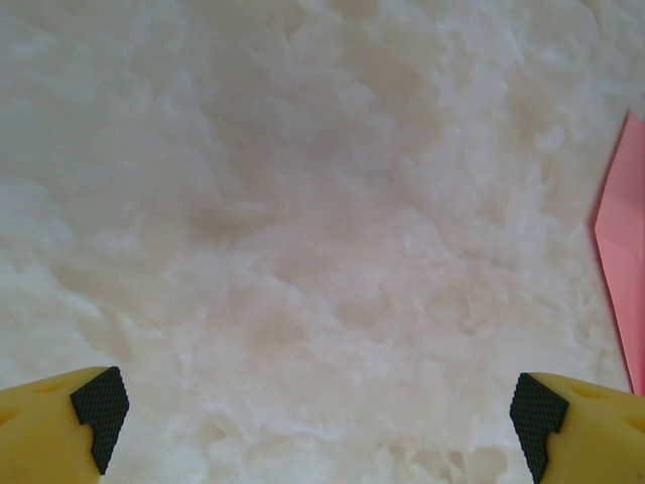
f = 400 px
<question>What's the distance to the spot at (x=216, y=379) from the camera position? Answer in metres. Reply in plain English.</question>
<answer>About 0.185 m from the camera.</answer>
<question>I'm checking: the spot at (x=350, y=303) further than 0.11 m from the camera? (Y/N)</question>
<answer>Y.</answer>
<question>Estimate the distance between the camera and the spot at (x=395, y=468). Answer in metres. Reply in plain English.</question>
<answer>Around 0.206 m.</answer>
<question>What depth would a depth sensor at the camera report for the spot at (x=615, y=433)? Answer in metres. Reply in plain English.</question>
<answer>Maybe 0.064 m.</answer>
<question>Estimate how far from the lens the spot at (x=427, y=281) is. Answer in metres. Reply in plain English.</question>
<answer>0.220 m, roughly.</answer>
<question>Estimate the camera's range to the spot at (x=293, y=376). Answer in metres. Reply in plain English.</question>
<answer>That's 0.195 m.</answer>
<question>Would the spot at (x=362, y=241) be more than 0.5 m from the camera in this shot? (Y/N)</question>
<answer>N.</answer>
